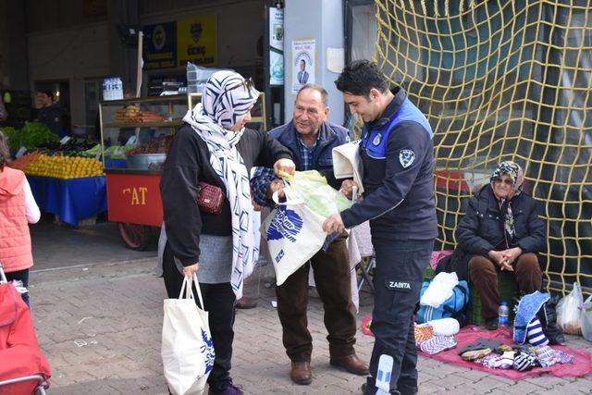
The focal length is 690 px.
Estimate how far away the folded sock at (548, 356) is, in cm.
444.1
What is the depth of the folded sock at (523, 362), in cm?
432.8
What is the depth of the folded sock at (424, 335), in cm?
483.2
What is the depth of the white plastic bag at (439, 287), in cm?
511.7
